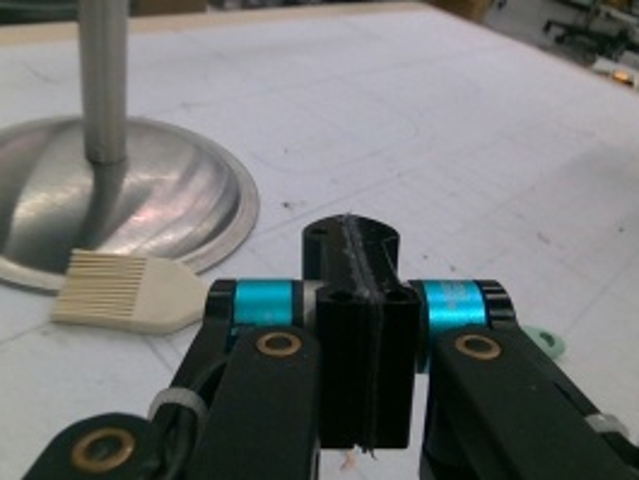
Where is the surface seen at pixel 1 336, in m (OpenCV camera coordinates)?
(-0.110, 0.033, 0.175)

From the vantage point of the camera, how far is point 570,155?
1.321 ft

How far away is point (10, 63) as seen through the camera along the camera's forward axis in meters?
0.334

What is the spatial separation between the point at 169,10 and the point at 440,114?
6.905 feet

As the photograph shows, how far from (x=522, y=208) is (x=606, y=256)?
0.173ft

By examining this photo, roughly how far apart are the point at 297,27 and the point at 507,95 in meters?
0.211

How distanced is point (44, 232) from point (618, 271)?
0.937 ft

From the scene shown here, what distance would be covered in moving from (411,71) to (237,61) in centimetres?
16.4

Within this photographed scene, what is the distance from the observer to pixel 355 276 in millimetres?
83

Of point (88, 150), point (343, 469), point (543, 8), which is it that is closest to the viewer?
point (343, 469)

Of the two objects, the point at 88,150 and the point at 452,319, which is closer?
the point at 452,319

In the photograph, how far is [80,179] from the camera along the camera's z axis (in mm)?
234

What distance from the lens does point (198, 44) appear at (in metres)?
0.428

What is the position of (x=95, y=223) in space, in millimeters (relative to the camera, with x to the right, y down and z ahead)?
(-96, -7, 218)

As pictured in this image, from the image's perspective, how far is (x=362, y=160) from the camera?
1.078 ft

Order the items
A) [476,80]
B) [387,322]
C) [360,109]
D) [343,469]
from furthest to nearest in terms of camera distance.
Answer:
[476,80]
[360,109]
[343,469]
[387,322]

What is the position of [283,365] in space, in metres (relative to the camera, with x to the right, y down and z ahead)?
(-0.005, 0.016, 0.066)

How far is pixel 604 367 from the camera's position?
0.745 ft

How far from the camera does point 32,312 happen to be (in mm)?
186

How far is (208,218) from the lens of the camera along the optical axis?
0.800ft

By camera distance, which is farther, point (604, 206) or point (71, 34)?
point (71, 34)

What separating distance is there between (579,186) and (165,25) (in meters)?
0.358

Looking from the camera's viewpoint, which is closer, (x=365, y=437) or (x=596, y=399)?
(x=365, y=437)
